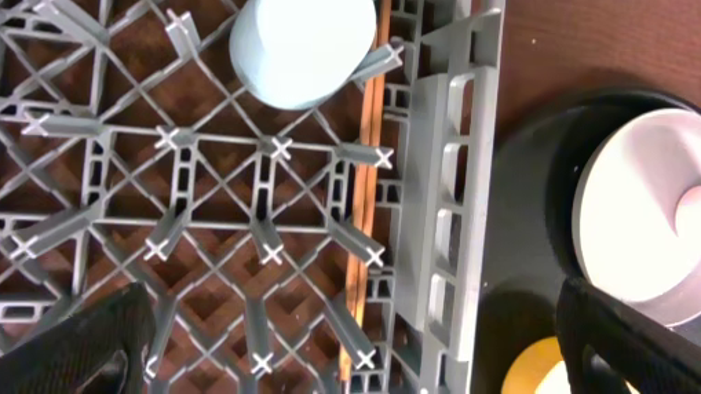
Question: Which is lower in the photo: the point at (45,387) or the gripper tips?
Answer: the point at (45,387)

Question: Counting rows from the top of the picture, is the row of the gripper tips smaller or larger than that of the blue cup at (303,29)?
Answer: larger

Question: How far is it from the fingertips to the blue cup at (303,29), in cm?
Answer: 14.0

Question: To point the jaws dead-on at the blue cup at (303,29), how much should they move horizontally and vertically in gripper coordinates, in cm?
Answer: left 2.4, then up 3.1

